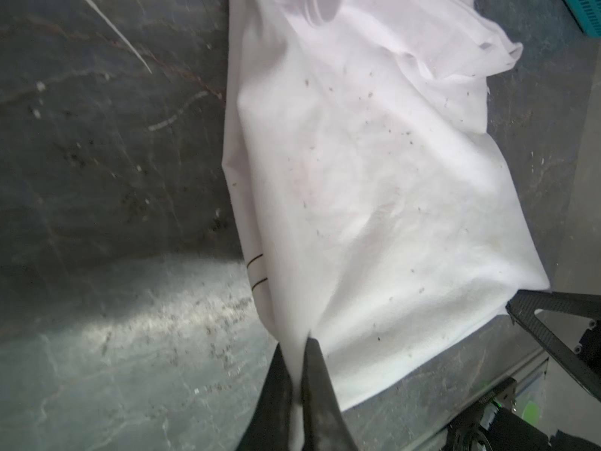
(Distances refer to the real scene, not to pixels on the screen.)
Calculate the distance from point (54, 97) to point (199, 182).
Around 62 mm.
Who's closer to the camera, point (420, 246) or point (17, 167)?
Going with point (17, 167).
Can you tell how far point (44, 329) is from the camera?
106 mm.
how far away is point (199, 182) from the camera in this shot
Its depth is about 130 mm.
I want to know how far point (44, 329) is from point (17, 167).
roughly 63 mm
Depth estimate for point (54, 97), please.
Its depth is about 97 mm.
